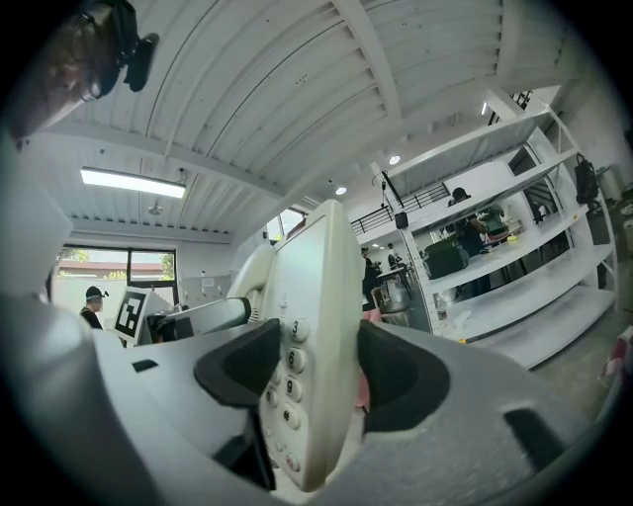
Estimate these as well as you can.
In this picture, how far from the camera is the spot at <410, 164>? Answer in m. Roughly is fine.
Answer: It's about 0.88 metres away.
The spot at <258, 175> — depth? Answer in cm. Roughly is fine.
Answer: Somewhere near 194 centimetres.
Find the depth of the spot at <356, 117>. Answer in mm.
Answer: Around 1405 millimetres.
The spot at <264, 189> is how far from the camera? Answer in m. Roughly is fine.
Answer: About 2.01 metres.
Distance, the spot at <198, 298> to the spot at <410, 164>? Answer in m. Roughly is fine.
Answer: approx 3.22 metres
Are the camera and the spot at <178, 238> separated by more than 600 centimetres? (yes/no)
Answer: No
